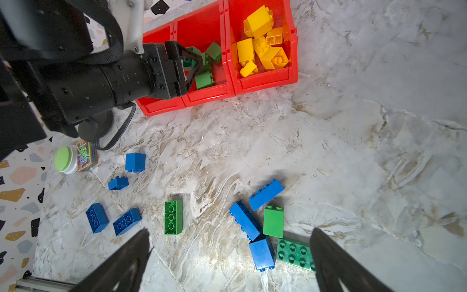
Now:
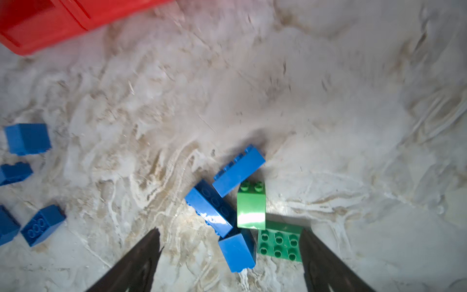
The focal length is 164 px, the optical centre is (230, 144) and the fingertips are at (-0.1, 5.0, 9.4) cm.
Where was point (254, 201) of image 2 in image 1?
[275, 216]
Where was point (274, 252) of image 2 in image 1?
[288, 259]
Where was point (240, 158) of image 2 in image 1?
[267, 186]
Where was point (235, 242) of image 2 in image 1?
[260, 246]
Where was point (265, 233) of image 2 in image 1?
[282, 243]
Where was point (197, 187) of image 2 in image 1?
[237, 202]
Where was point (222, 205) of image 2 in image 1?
[253, 219]
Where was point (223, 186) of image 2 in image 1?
[255, 203]
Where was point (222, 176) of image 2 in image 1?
[255, 196]
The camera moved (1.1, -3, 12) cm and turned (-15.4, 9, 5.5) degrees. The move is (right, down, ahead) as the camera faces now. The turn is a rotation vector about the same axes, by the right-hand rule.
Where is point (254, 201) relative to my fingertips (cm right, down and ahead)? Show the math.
Match in image 1: (275, 216)
Lens distortion: small, but non-square pixels can throw off triangulation
Depth ≈ 17.9 cm
Right of the camera ≈ 2.7 cm
Down from the camera ≈ 5.9 cm
Offset = (right, down, depth) − fingertips = (2.7, 5.9, 17.9) − (-0.1, 5.0, 9.4) = (2.8, 0.9, 8.5) cm
Would closing now pinch that exact spot? no
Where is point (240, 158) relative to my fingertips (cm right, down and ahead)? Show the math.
Match in image 1: (267, 186)
Lens distortion: small, but non-square pixels can throw off triangulation
Depth ≈ 18.3 cm
Right of the camera = (x − centre x) × depth / focal length = (240 − 230) × 18.3 / 164 = 1.1 cm
Down from the camera = (y − centre y) × depth / focal length = (158 − 144) × 18.3 / 164 = 1.6 cm
Offset = (right, down, depth) − fingertips = (1.1, 1.6, 18.3) − (-0.1, 5.0, 9.4) = (1.2, -3.4, 8.9) cm
Would closing now pinch that exact spot? no
